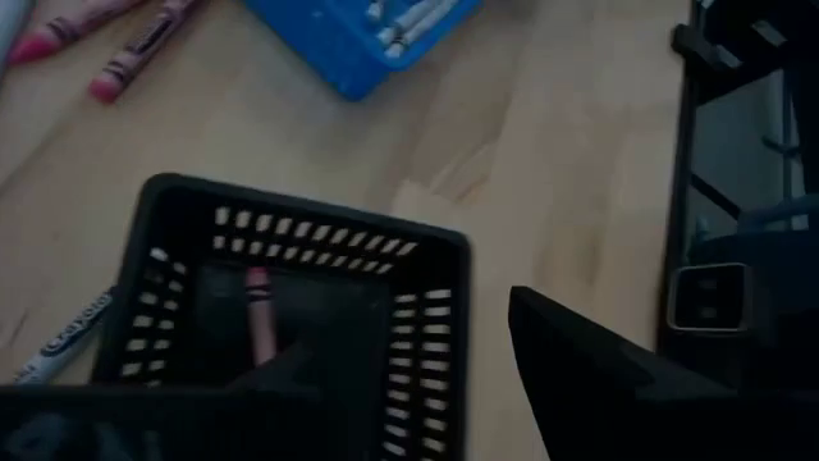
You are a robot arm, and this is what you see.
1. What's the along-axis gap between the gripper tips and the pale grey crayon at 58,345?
2.2 cm
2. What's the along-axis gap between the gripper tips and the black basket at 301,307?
6.2 cm
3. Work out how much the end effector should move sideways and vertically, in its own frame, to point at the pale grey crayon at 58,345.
left 13.1 cm, then down 2.8 cm
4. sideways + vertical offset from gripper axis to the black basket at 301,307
left 5.9 cm, then down 3.7 cm
